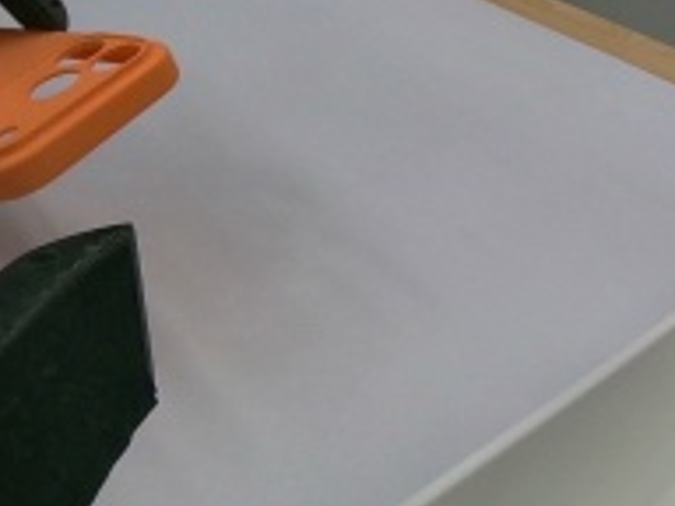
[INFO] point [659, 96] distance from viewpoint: 45.5 centimetres
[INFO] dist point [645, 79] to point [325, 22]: 23.3 centimetres
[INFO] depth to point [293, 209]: 37.2 centimetres
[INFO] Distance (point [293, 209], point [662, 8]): 149.2 centimetres
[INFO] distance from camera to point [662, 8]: 156.5 centimetres
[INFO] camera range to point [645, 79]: 47.3 centimetres
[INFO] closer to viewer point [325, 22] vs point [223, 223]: point [223, 223]
